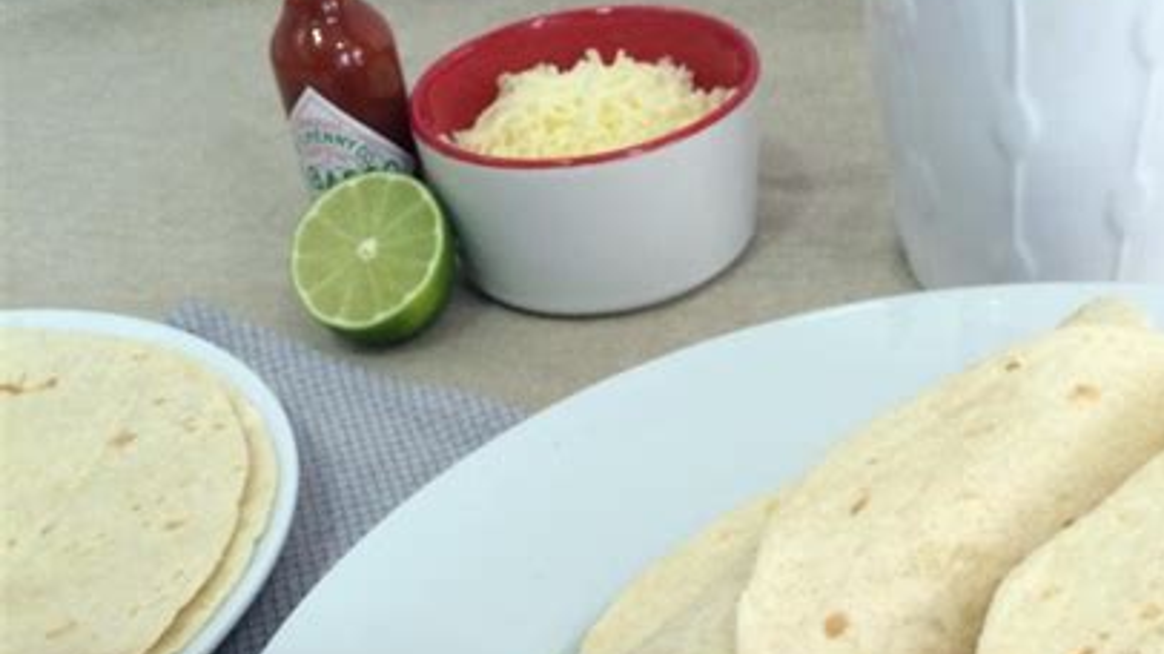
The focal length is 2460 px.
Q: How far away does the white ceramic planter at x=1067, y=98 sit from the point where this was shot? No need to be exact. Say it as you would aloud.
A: fifty-nine centimetres
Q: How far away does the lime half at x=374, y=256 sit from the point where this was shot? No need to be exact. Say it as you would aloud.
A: sixty-six centimetres
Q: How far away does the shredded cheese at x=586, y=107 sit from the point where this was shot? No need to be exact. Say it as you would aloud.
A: sixty-six centimetres
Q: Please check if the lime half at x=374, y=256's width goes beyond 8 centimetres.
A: no
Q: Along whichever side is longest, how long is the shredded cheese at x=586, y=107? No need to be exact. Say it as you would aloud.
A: eight centimetres
